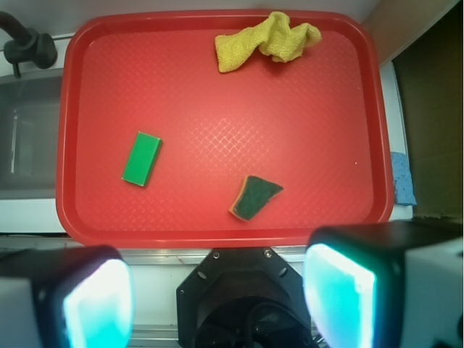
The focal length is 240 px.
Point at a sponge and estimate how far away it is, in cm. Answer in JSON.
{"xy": [254, 197], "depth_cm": 27.1}
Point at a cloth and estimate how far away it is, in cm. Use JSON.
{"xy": [267, 40], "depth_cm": 27.7}
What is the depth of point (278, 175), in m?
0.300
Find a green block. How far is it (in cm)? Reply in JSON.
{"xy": [141, 158], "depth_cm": 28.8}
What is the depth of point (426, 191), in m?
0.289
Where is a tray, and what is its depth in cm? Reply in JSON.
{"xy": [217, 235], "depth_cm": 28.6}
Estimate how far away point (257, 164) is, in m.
0.301
